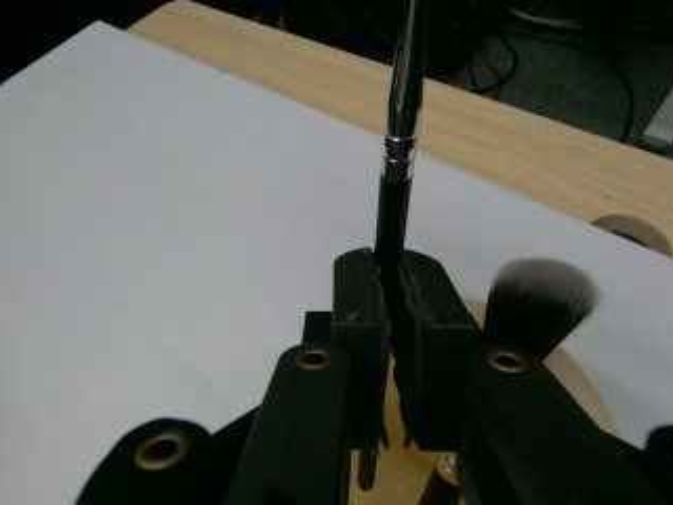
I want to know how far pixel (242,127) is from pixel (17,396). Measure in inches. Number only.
9.2
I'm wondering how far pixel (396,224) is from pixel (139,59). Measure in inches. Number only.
17.0
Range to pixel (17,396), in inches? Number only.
10.3
